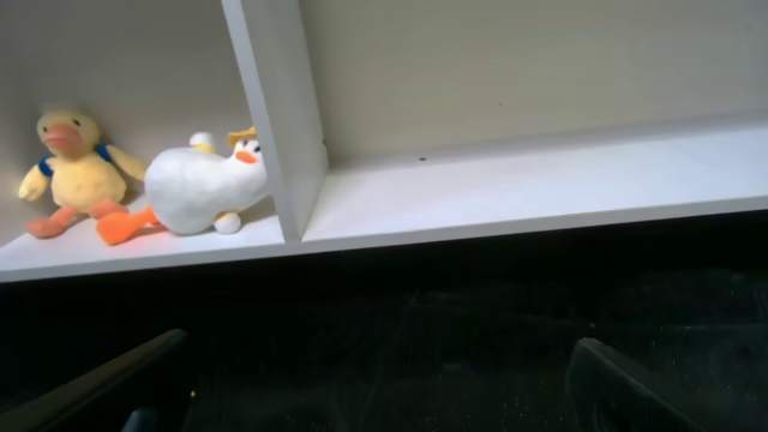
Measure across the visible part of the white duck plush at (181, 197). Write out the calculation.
Physical size: about 7.4 cm
Edge pixels: (177, 148), (184, 232)
Size in pixels = sqrt((184 - 177)^2 + (232 - 148)^2) = 84 px
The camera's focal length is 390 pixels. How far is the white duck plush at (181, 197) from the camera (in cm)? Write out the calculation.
Distance from the camera = focal length * physical size / size in pixels = 390 * 7.4 / 84 = 34.4 cm
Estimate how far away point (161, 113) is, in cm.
42.4
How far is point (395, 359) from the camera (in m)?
0.31
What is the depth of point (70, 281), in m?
0.48
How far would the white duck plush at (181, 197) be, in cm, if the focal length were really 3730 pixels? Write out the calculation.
Distance from the camera = focal length * physical size / size in pixels = 3730 * 7.4 / 84 = 328.6 cm
